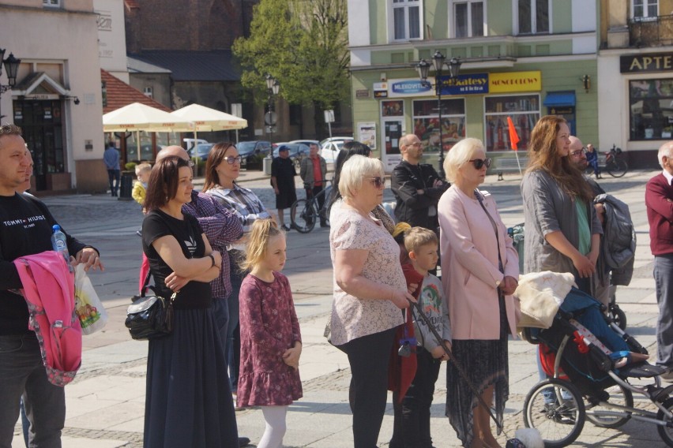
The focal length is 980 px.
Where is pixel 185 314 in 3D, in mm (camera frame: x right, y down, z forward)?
(-767, 459, 4980)

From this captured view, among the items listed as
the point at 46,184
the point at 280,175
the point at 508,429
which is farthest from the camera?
the point at 46,184

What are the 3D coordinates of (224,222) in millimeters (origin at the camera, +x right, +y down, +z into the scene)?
(-720, -13, 6328)

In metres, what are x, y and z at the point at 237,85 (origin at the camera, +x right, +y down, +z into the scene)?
(-6.59, -9.22, 65.31)

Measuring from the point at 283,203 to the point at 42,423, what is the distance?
1535 cm

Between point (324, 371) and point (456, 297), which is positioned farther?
point (324, 371)

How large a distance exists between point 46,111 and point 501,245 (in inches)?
1130

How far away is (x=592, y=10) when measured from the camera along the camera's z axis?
117 feet

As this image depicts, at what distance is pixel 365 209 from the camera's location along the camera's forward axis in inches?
210

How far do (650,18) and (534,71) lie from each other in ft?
14.8

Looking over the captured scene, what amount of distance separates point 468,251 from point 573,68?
104ft

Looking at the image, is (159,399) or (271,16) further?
(271,16)

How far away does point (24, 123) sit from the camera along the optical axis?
31.6 m

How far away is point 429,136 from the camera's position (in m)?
37.9

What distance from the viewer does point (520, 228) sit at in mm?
8766

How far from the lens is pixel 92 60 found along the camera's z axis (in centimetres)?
3328

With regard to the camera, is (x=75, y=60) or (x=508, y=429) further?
(x=75, y=60)

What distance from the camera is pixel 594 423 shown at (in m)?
6.16

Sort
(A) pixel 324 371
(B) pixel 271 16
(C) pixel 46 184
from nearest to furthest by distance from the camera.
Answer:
(A) pixel 324 371 → (C) pixel 46 184 → (B) pixel 271 16

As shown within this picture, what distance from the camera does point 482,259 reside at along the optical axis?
5.51m

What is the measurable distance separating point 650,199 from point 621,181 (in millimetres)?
25196

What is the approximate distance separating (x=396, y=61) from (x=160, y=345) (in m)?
33.7

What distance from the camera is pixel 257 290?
537 centimetres
